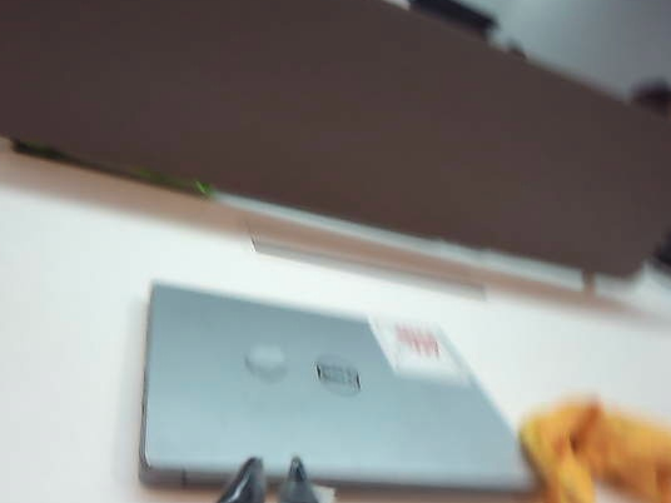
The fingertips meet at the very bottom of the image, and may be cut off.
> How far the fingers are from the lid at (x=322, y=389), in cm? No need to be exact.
38 centimeters
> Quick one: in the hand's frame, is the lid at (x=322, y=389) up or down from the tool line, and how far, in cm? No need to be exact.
down 25 centimeters
